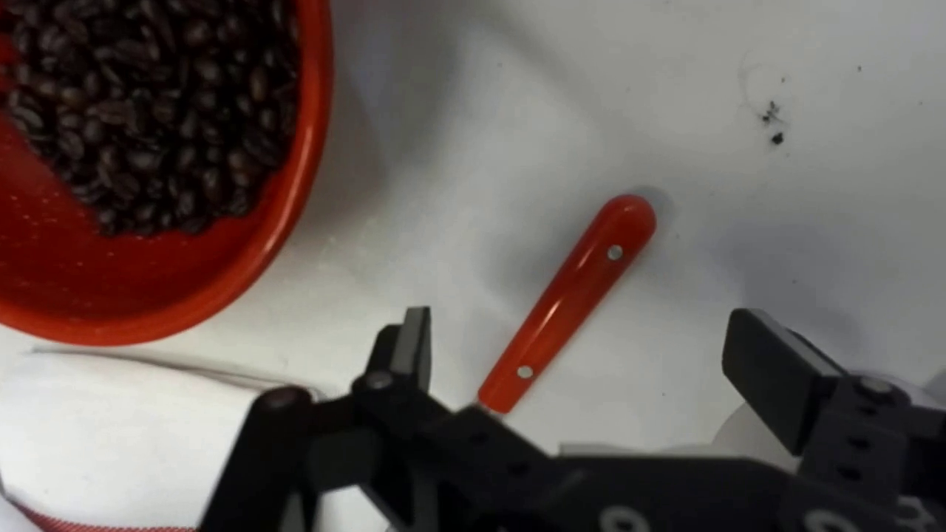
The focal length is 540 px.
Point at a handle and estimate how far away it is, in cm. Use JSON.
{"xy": [568, 303], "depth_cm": 18.1}
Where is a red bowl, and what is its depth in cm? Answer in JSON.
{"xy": [295, 199], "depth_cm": 13.7}
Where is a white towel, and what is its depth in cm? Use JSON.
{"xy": [126, 437], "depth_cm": 22.9}
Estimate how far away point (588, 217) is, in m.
0.18
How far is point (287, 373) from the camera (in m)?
0.22
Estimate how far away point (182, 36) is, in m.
0.17
